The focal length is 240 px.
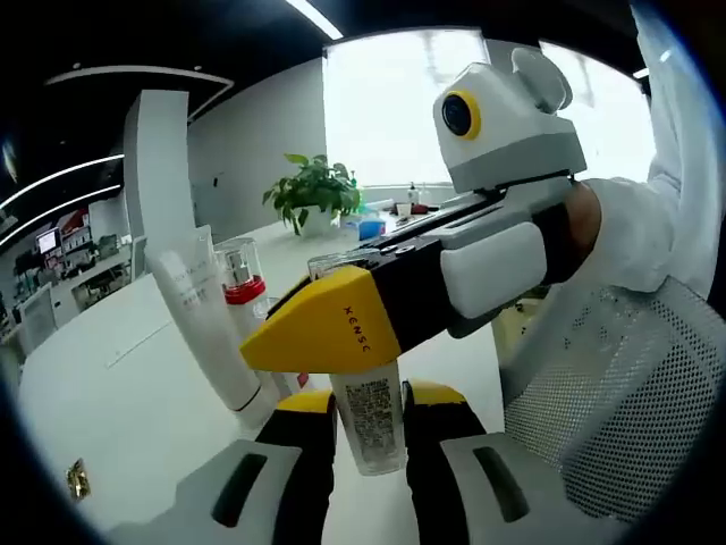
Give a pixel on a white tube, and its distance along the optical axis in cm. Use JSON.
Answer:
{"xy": [211, 329], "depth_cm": 15.0}

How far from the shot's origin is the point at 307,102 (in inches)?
84.29

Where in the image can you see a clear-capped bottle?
[372,420]

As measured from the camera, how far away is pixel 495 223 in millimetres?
61

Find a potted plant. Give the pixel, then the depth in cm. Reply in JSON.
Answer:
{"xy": [317, 192], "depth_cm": 85.8}

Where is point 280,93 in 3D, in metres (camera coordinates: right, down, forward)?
(-1.043, -2.148, 2.157)

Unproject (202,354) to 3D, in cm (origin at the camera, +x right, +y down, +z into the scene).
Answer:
(-12.4, 6.2, 14.3)

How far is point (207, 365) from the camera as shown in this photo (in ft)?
0.48

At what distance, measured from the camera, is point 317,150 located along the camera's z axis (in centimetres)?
232.1

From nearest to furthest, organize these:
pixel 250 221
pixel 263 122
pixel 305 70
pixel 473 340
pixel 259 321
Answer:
1. pixel 259 321
2. pixel 473 340
3. pixel 305 70
4. pixel 263 122
5. pixel 250 221

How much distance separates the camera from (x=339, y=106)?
6.932 ft

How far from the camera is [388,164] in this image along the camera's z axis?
88.01 inches

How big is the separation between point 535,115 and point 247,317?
230 millimetres

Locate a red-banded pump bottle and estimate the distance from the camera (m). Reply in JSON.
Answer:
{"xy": [242, 296], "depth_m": 0.179}

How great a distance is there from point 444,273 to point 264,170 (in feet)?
9.96

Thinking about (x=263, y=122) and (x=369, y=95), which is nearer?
(x=369, y=95)

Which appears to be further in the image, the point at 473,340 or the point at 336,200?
the point at 336,200

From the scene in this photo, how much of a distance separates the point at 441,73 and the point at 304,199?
7.078 feet

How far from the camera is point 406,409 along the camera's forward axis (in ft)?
0.29

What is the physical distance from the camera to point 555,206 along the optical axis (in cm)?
6.2

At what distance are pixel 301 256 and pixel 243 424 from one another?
22.88 inches

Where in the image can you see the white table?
(103, 397)
